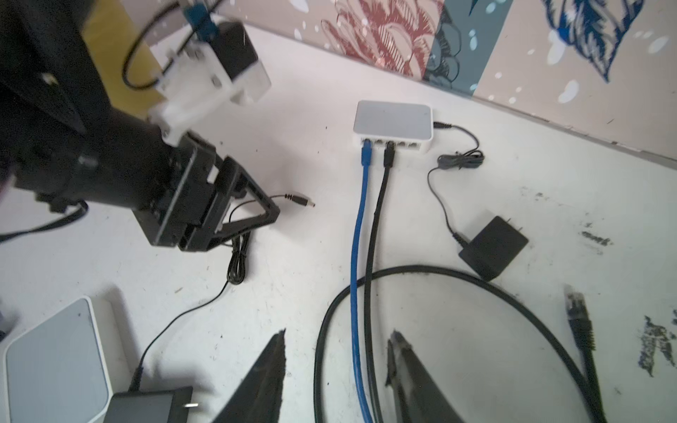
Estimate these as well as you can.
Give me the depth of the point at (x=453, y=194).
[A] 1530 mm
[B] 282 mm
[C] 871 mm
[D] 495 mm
B
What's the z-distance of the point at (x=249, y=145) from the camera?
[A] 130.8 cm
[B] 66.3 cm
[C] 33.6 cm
C
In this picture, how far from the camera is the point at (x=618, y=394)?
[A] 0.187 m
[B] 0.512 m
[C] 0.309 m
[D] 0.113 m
A
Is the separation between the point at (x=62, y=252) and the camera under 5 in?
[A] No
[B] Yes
A
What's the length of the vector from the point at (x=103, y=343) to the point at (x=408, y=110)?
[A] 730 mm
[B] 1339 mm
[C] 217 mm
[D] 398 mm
D
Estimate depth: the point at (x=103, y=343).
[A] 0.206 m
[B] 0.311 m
A
